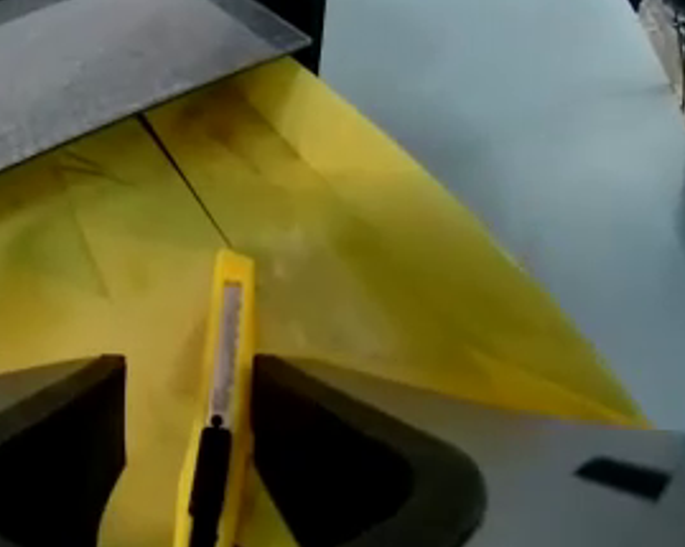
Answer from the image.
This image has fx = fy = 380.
Next, the distance between the spot at pixel column 480, row 454 and the spot at pixel column 54, row 398. Use centimetres. Format: JSON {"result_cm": 8}
The spot at pixel column 291, row 370 or the spot at pixel column 64, row 403: which one is nearer the camera? Format: JSON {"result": "spot at pixel column 64, row 403"}
Which of these is closer to the viewer: the spot at pixel column 54, row 398 or the spot at pixel column 281, row 387? Format: JSON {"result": "spot at pixel column 54, row 398"}
